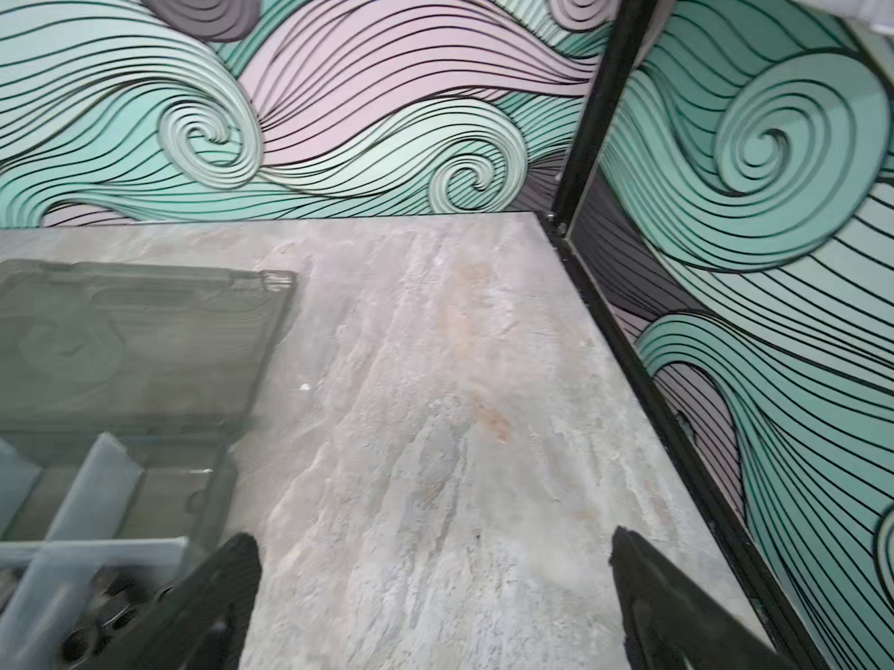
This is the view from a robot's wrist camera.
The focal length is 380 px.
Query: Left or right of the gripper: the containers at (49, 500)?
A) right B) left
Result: B
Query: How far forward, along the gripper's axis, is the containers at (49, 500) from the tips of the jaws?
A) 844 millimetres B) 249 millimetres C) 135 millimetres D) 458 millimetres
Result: C
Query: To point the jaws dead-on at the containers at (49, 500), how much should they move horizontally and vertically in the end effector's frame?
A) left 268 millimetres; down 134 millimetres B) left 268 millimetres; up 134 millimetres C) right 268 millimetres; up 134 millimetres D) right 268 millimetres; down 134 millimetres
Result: A
